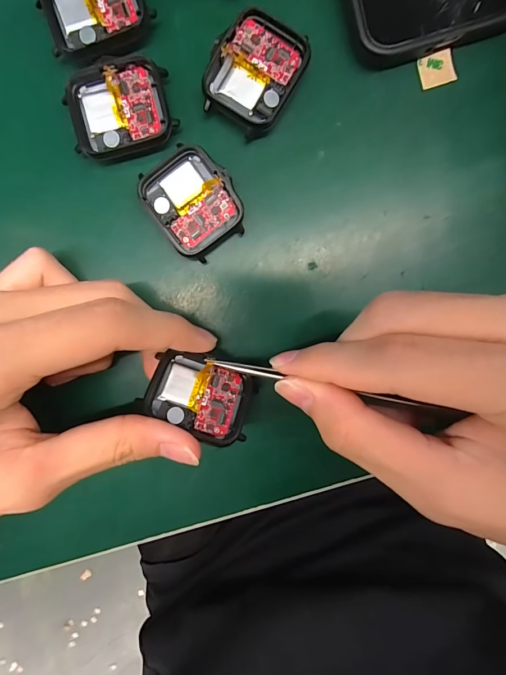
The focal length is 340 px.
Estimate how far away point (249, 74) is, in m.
0.15
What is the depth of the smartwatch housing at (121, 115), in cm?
15.5
